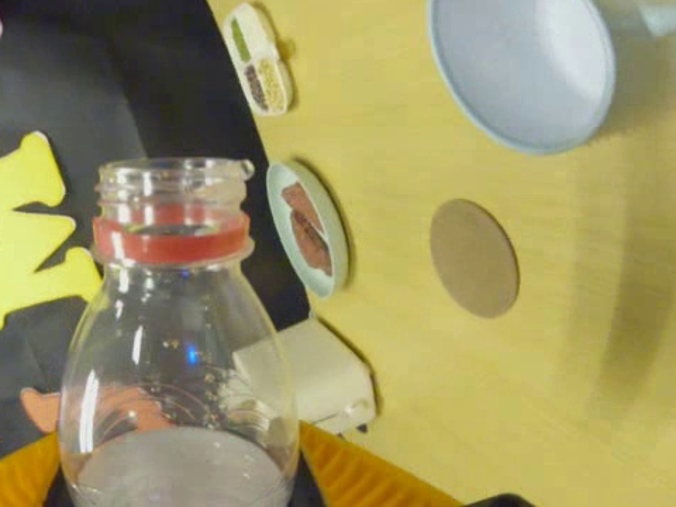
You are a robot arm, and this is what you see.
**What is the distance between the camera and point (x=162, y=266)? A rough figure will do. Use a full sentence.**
Along the camera's viewing axis, point (x=162, y=266) is 9 cm out.

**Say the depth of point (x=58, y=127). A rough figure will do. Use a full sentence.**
Point (x=58, y=127) appears at a camera distance of 66 cm.

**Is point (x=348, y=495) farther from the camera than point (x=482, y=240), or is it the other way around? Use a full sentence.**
Checking point (x=348, y=495) against point (x=482, y=240), the farther from the camera turns out to be point (x=482, y=240).

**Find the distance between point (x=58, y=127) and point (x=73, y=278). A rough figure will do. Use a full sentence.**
The 3D distance between point (x=58, y=127) and point (x=73, y=278) comes to 32 cm.

